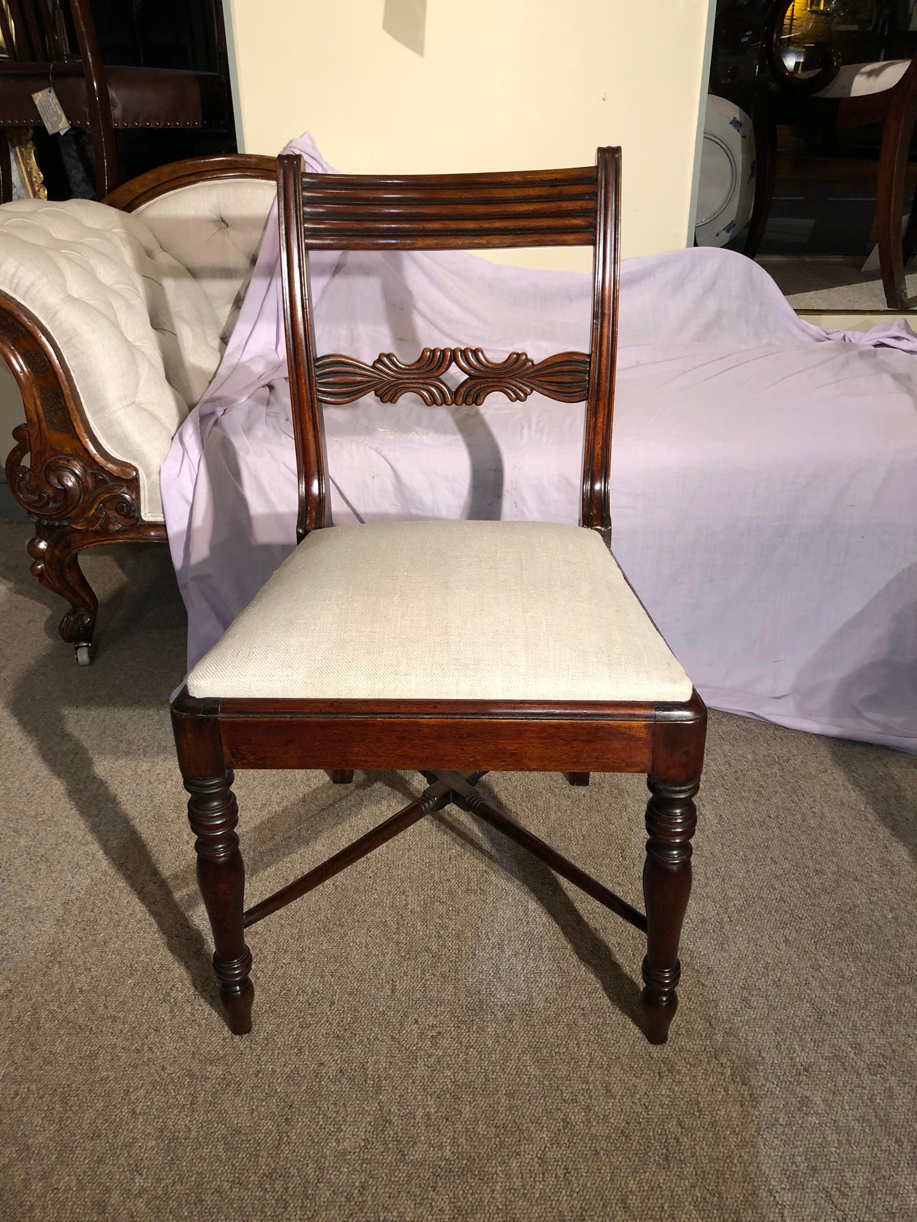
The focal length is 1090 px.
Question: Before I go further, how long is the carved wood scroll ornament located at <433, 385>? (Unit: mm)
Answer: ~352 mm

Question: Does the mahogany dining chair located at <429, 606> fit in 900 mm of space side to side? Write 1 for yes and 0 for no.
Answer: 1

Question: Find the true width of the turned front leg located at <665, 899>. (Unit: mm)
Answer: ~46 mm

